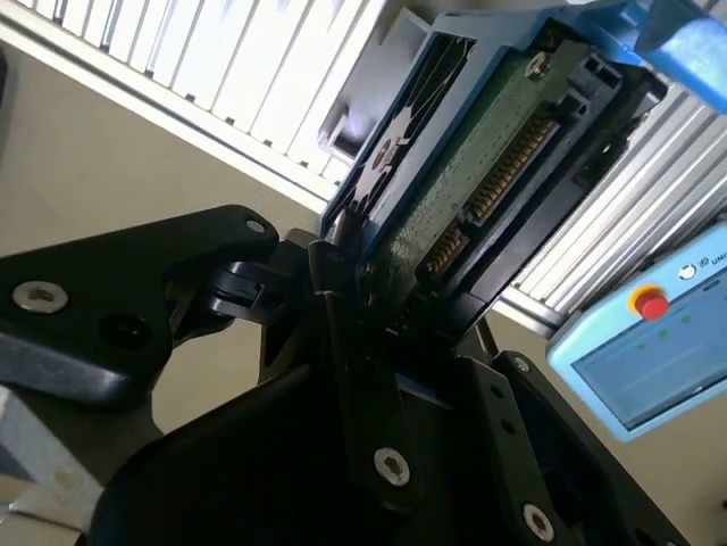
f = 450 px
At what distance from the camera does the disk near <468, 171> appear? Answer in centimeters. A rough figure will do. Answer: 10
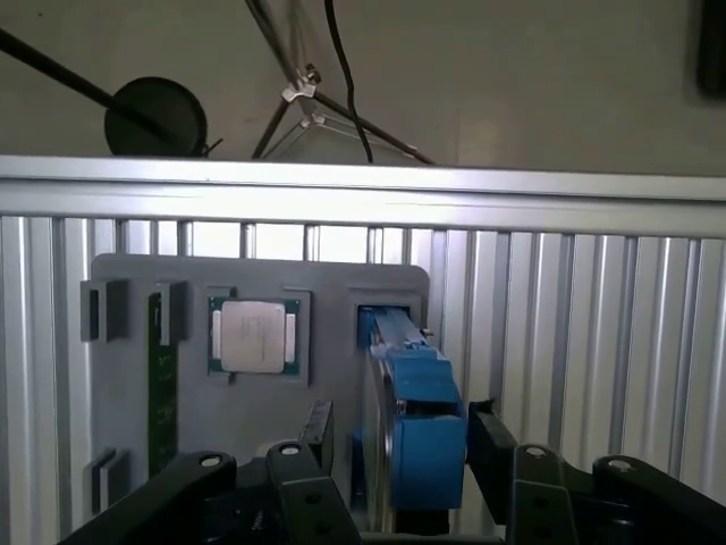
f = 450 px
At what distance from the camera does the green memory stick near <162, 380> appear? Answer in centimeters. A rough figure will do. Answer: 26
